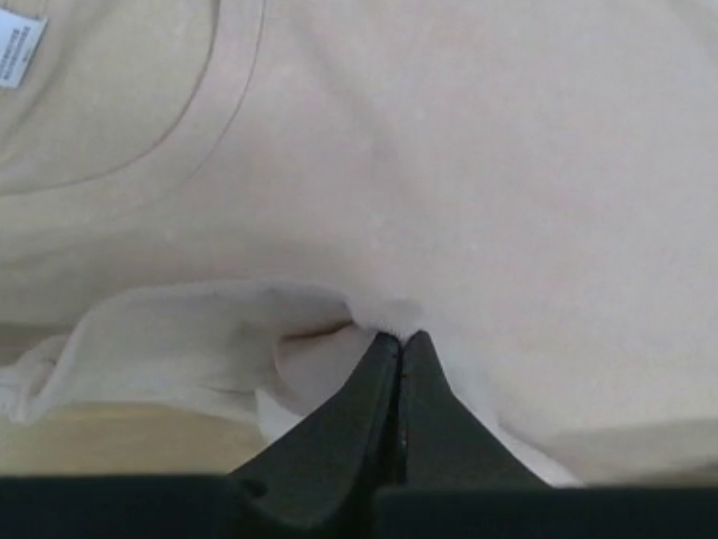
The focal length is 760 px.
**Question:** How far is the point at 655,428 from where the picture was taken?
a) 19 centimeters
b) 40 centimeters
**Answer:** b

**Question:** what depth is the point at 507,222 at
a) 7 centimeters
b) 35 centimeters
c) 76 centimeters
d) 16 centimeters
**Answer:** b

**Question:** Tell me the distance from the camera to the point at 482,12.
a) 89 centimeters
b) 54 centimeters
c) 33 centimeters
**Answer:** c

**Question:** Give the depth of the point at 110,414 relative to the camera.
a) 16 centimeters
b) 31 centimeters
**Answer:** b

